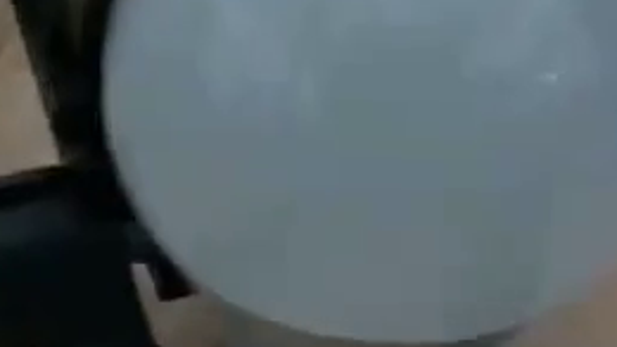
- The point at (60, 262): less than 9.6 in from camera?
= yes
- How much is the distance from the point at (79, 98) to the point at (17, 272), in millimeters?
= 41
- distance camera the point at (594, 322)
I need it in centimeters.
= 24.2
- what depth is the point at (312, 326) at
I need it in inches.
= 3.0
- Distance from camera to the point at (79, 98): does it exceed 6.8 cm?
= yes
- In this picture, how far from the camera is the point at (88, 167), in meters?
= 0.153
